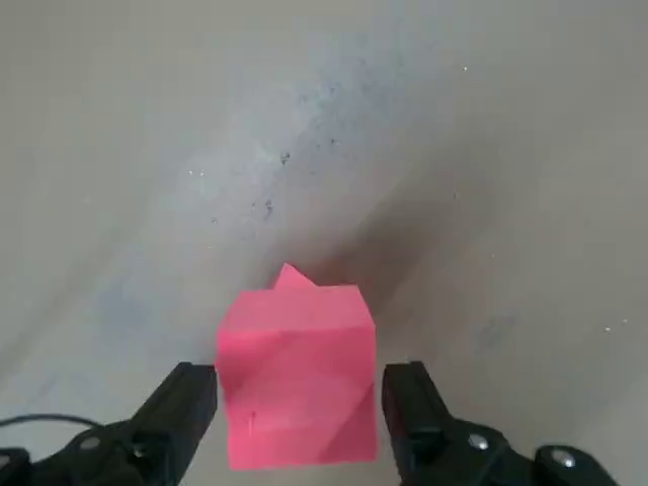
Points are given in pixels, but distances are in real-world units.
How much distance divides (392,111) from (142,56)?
161 millimetres

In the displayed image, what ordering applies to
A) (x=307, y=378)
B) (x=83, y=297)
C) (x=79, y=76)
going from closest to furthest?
(x=307, y=378) < (x=79, y=76) < (x=83, y=297)

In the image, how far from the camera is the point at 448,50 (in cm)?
24.8

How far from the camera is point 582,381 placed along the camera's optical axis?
11.32 inches

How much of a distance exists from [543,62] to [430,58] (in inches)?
2.90

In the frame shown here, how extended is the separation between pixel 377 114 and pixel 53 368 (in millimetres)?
283

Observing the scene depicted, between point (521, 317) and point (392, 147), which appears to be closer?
point (392, 147)

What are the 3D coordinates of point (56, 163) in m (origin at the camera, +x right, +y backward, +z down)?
(-0.175, -0.251, -0.054)

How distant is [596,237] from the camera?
0.271 meters

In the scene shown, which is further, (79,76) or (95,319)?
(95,319)

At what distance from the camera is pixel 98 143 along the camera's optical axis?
25.0 centimetres

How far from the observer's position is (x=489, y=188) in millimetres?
263

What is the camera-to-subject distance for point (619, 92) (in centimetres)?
25.6

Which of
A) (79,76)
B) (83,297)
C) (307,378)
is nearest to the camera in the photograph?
(307,378)

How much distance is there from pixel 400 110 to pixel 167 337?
0.722 feet

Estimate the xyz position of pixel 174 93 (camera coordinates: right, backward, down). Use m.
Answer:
(-0.097, -0.247, -0.097)

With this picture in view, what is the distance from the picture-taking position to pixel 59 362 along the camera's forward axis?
272 mm

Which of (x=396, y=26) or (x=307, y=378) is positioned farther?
(x=396, y=26)

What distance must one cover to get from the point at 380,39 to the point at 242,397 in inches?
8.73

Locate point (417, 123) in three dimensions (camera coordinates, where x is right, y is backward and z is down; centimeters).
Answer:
(5.9, -25.5, -8.1)

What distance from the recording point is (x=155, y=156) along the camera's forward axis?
0.252 m

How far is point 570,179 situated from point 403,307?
0.143m

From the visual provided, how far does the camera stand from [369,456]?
15.6cm
